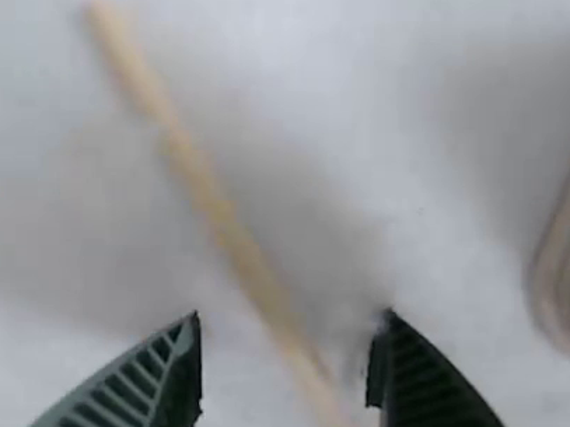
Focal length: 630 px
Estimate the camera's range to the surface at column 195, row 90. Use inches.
roughly 4.3 in

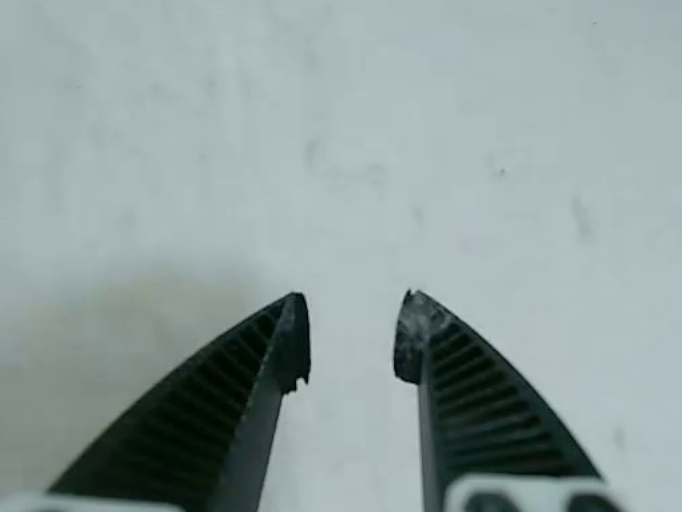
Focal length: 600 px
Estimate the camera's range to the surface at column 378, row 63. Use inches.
roughly 7.8 in

